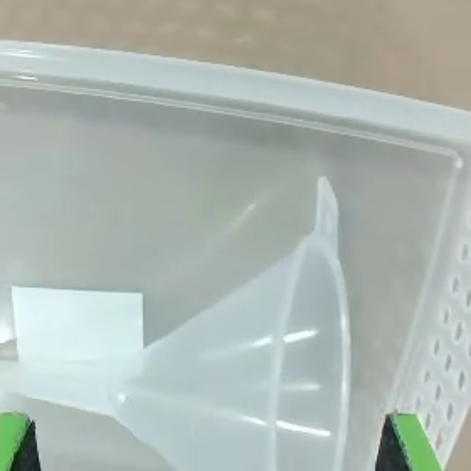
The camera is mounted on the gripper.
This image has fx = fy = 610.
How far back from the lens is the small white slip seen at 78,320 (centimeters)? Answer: 22.7 centimeters.
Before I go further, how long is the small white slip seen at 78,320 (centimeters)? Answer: 5.1 centimeters.
